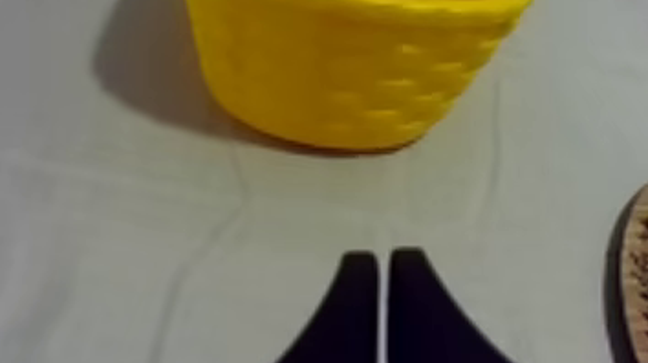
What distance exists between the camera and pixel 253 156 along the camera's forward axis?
0.39m

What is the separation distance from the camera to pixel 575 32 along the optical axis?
1.889 ft

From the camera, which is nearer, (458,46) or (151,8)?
(458,46)

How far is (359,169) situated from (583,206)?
5.61 inches

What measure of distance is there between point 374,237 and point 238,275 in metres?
0.08

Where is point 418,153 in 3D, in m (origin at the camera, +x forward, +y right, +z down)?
(0.426, 0.057, -0.017)

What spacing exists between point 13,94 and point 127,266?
14.3cm

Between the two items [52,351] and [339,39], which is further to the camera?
[339,39]

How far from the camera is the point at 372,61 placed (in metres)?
0.34

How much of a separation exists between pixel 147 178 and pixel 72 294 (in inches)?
3.23

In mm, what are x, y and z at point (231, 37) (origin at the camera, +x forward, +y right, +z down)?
(348, -47, -71)

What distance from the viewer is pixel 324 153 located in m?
0.41

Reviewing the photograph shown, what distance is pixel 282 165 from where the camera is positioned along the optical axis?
394 millimetres

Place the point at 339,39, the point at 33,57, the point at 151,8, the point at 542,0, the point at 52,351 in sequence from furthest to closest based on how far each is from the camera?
the point at 542,0 > the point at 151,8 > the point at 33,57 > the point at 339,39 > the point at 52,351

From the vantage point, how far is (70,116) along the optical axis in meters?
0.39

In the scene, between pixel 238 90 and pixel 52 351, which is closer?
pixel 52 351

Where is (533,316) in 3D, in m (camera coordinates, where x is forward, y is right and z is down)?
(0.352, 0.108, 0.071)

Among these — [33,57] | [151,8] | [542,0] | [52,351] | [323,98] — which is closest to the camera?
[52,351]

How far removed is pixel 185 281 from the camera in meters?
0.33

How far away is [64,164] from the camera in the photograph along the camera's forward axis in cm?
36.1

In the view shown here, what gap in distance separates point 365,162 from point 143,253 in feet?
0.47

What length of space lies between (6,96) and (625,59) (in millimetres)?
481

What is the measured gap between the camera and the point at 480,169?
42.6 centimetres
